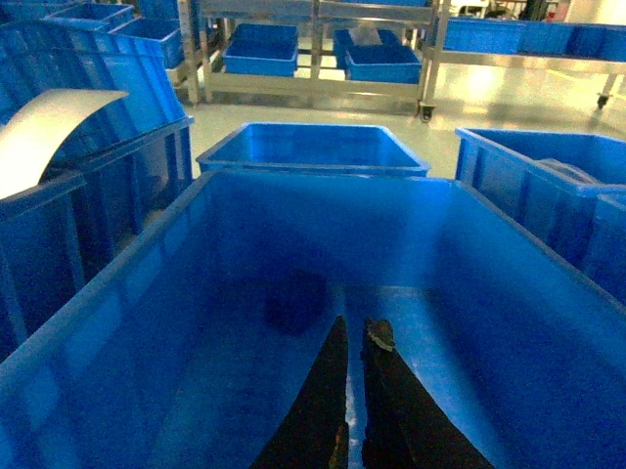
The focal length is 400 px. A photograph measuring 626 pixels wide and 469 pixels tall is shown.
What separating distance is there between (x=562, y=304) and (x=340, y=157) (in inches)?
26.99

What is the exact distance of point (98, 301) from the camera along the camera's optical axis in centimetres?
21.6

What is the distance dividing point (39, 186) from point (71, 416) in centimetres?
29.3

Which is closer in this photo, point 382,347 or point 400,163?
point 382,347

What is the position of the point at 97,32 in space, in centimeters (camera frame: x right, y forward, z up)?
(-32.9, 57.7, 31.2)

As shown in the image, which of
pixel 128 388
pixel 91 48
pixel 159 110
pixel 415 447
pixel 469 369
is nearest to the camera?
pixel 415 447

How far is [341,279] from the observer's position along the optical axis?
0.534 m

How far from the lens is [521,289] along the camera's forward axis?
1.069ft

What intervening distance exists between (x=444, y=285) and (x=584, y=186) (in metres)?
0.209

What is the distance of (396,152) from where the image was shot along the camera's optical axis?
700mm

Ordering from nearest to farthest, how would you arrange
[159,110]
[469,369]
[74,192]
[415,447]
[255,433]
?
[415,447] < [255,433] < [469,369] < [74,192] < [159,110]

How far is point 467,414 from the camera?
13.63 inches

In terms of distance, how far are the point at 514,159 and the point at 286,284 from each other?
1.398ft

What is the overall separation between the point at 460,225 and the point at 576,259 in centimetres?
17.3

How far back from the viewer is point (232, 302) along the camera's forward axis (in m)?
0.489

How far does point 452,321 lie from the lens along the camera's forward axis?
46.0 cm

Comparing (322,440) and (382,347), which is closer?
(322,440)

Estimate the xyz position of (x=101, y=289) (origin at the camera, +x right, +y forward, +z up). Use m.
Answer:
(-0.125, 0.223, -0.026)

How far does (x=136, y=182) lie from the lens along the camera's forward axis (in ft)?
2.032

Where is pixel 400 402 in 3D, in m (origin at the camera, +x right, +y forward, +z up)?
(0.014, 0.070, -0.028)

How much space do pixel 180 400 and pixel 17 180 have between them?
278 millimetres

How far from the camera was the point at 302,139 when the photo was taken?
2.937 ft

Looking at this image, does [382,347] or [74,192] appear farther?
[74,192]
